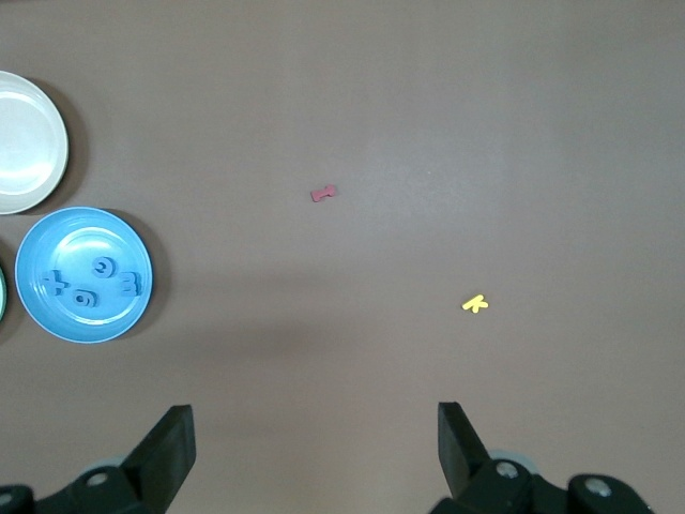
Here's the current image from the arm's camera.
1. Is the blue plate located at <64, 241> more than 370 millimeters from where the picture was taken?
yes
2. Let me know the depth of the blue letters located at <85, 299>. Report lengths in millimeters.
Depth: 605 millimeters.
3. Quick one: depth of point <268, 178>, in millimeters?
Approximately 597 millimeters.
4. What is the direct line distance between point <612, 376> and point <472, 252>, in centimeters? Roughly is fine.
Looks like 29 centimeters.
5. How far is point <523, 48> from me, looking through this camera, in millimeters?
I'd say 575 millimeters.
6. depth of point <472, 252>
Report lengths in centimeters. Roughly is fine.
Around 60 centimeters.
